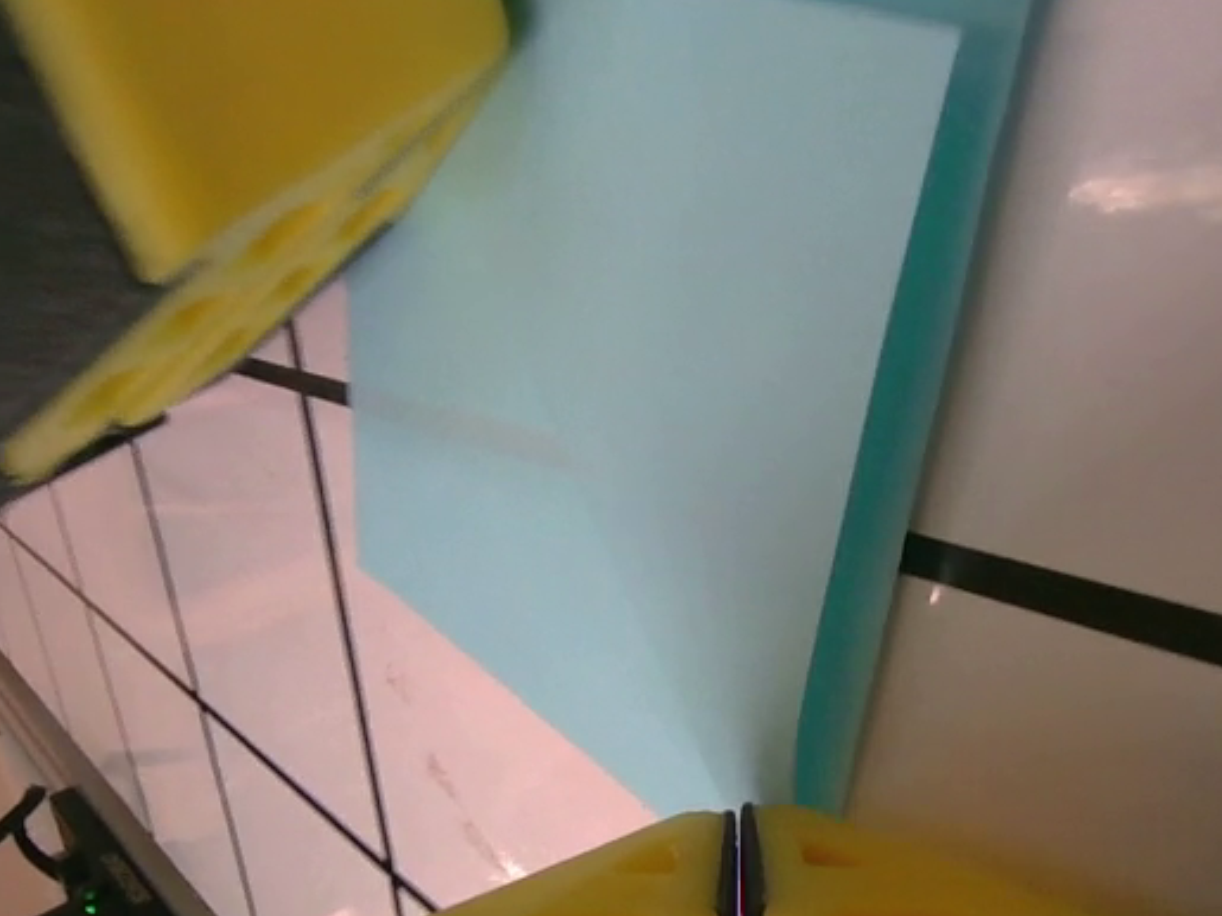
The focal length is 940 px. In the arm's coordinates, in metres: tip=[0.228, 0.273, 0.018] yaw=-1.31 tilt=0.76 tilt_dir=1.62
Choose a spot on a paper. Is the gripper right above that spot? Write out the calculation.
Paper: pixel (653, 359)
Spot straight below the gripper: (801, 812)
Offset right in the image ≈ -0.017 m
Offset up in the image ≈ 0.047 m
Image right, in the arm's axes = (cos(yaw), sin(yaw)) = (cos(-1.31), sin(-1.31)) = (0.258, -0.966)
Image up, in the arm's axes = (-sin(yaw), cos(yaw)) = (0.966, 0.258)
Move = offset right × image right + offset up × image up = -0.017 × (0.258, -0.966) + 0.047 × (0.966, 0.258) = (0.041, 0.029) m
Goal = tip + move = (0.228, 0.273) + (0.041, 0.029) = (0.269, 0.302) m
Length of the move = √(0.041² + 0.029²) = 0.050 m
Lined up (within 0.02 m)? 0.050 ≥ 0.02, so no
